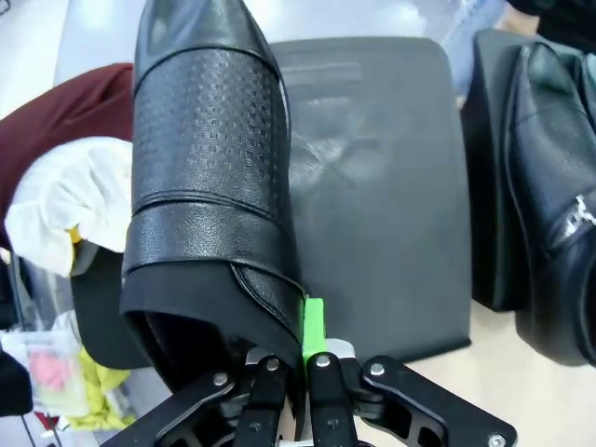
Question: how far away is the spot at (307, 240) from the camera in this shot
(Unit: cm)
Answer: 23.4 centimeters

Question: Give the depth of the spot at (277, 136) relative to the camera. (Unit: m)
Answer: 0.133 meters

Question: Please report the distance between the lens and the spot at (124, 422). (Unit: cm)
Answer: 100.7 centimeters

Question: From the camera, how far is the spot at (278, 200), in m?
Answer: 0.127 meters

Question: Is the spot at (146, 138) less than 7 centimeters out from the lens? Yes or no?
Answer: no

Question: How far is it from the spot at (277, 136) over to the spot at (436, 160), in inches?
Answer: 5.9 inches

